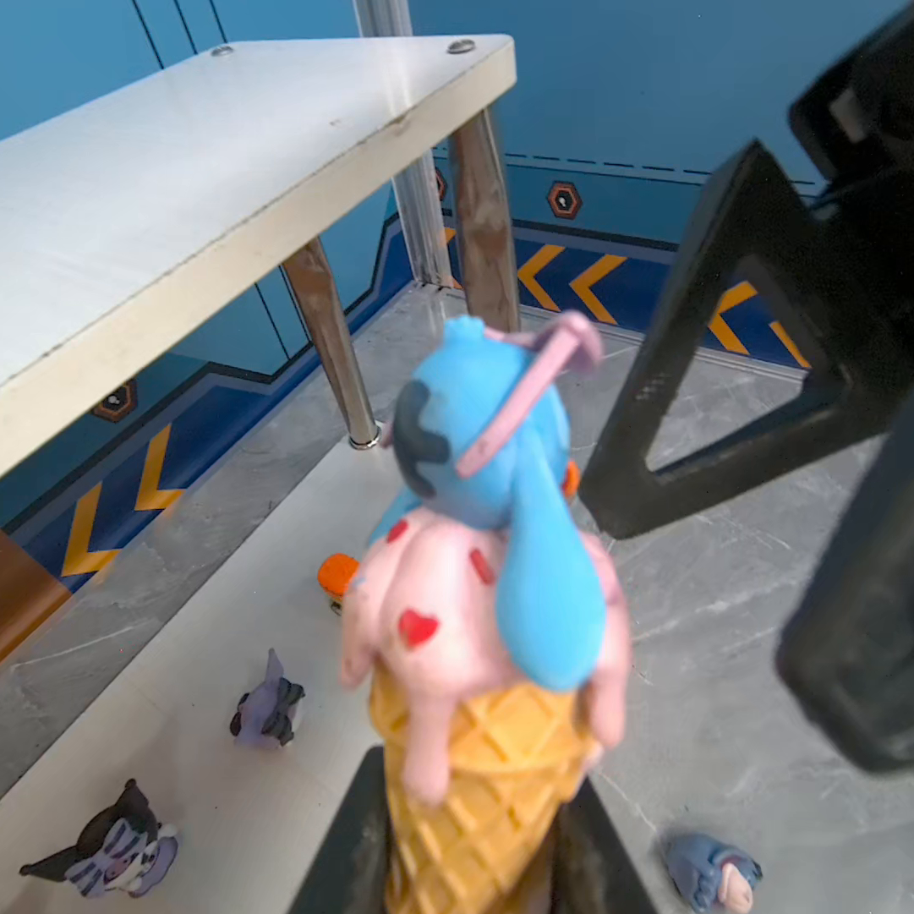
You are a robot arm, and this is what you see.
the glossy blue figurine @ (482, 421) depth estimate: 6 centimetres.
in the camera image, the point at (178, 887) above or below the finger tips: Below.
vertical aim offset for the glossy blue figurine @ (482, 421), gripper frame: Up 6 centimetres.
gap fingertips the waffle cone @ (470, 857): 3 centimetres.
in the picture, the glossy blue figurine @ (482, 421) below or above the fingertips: Above.
